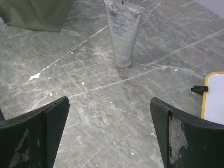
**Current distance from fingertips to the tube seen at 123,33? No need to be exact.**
The tube seen at 123,33 is 18 centimetres away.

